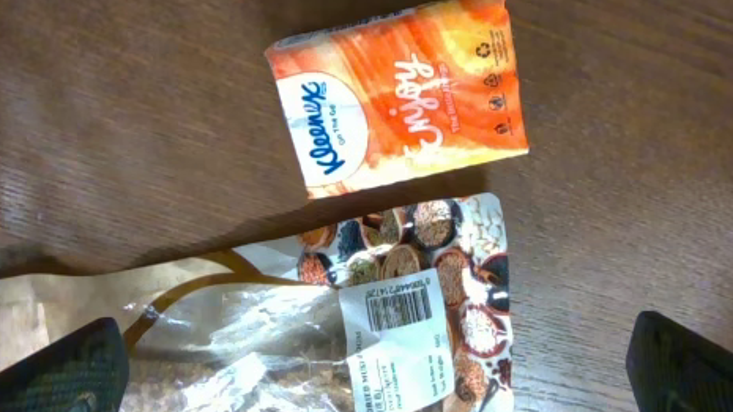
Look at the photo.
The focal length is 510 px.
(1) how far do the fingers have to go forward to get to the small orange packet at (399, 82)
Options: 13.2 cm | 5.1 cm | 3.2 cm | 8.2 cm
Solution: 8.2 cm
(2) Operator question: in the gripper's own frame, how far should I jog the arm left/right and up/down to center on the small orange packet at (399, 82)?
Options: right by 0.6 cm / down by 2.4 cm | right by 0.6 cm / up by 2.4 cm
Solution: right by 0.6 cm / up by 2.4 cm
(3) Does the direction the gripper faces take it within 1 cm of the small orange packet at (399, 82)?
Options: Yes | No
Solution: No
